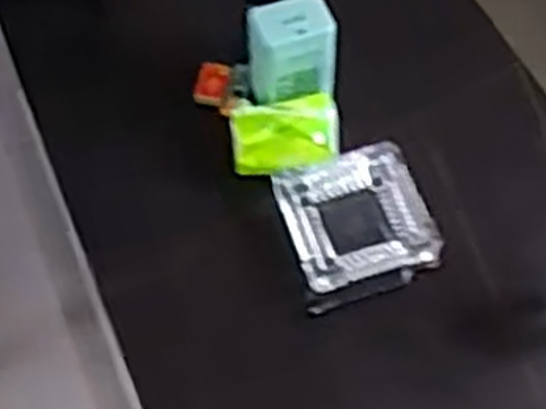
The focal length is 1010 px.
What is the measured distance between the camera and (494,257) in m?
1.131

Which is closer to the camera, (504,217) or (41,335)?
(504,217)

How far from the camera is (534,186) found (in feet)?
3.782

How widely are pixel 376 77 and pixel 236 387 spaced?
40.3 cm

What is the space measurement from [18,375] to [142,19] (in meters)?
0.588

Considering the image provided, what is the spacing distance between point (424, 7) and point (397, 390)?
18.20 inches

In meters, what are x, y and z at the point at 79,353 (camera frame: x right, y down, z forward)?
(-0.292, 0.224, 1.526)

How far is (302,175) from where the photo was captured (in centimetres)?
118.3

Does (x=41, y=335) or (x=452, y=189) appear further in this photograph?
(x=41, y=335)

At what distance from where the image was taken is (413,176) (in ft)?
3.925

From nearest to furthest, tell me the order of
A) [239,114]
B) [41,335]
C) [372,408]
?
[372,408]
[239,114]
[41,335]

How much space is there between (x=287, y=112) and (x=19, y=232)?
65.9cm

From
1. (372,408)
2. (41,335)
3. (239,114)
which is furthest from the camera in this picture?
(41,335)

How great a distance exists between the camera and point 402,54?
3.976 ft

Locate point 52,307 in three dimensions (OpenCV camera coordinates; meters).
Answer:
(-0.343, 0.161, 1.573)

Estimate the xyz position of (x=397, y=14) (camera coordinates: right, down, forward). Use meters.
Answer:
(0.151, -0.230, 1.230)

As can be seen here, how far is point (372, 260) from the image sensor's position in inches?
44.05

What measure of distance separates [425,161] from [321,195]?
13.0 centimetres

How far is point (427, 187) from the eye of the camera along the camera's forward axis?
1196mm

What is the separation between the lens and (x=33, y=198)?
5.461ft

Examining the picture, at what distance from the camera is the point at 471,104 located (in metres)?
1.176

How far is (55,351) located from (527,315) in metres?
0.756

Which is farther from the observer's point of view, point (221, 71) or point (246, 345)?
point (221, 71)
